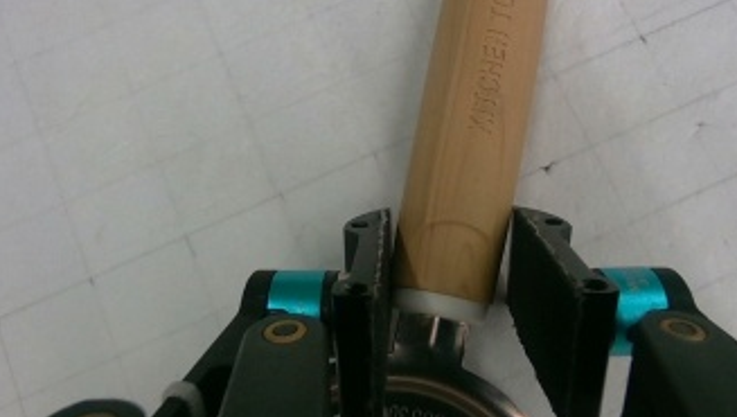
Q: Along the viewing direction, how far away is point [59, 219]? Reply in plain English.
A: From the viewpoint of this photo, point [59, 219] is 0.121 metres away.
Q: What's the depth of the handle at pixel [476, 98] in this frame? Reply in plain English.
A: The handle at pixel [476, 98] appears at a camera distance of 0.100 metres.
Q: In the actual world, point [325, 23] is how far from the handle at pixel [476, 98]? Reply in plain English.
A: The straight-line distance between point [325, 23] and the handle at pixel [476, 98] is 0.047 metres.
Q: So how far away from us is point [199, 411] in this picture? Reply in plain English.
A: In camera coordinates, point [199, 411] has a depth of 0.062 metres.
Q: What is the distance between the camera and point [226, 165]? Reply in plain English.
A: Along the camera's viewing axis, point [226, 165] is 0.119 metres out.
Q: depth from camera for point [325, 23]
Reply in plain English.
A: Relative to the camera, point [325, 23] sits at a depth of 0.124 metres.
